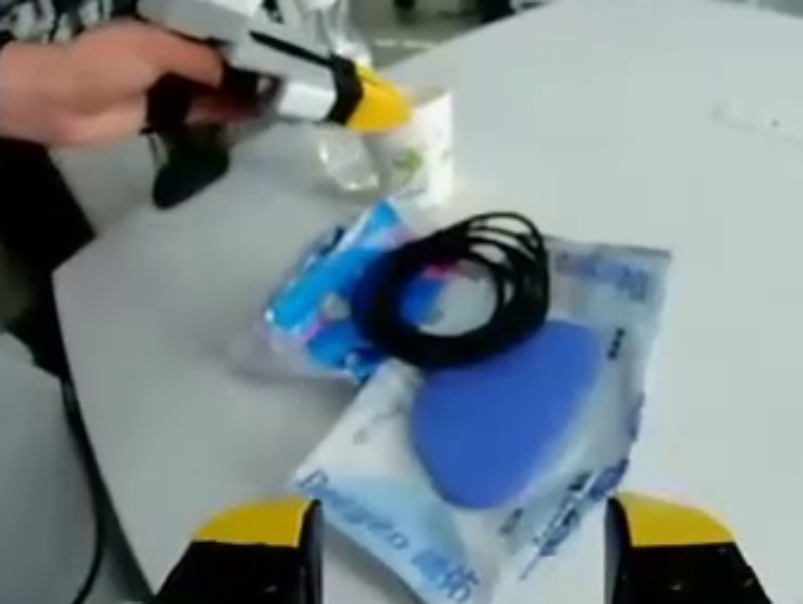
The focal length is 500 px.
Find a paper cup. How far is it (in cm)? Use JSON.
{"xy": [414, 153], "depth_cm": 34.1}
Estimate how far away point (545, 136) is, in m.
0.439
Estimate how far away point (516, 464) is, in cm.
20.5
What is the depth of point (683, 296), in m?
0.269
